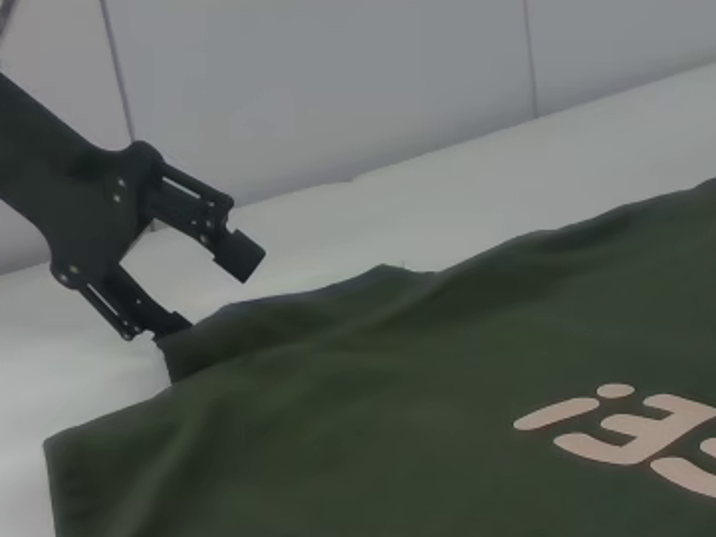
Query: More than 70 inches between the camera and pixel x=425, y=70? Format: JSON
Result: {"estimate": false}
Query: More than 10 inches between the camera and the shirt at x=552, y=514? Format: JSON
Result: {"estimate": true}
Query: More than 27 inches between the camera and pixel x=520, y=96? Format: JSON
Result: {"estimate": true}
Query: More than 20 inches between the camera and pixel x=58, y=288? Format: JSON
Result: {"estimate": true}
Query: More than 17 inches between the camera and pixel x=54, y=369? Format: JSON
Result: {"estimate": true}
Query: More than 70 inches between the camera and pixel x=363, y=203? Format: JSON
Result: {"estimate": false}
